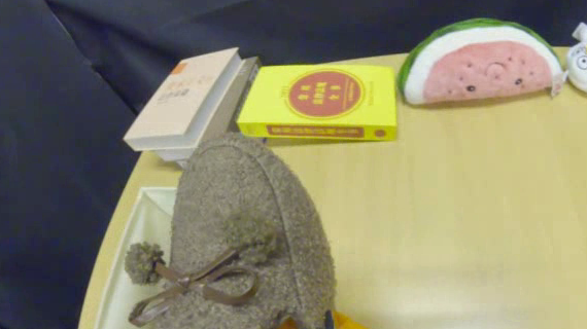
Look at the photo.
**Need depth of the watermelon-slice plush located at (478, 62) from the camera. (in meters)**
around 0.483 meters

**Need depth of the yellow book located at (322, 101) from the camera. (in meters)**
around 0.559 meters

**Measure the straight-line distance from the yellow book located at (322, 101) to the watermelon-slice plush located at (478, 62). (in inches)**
around 10.9 inches

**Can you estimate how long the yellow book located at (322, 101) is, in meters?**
around 0.264 meters

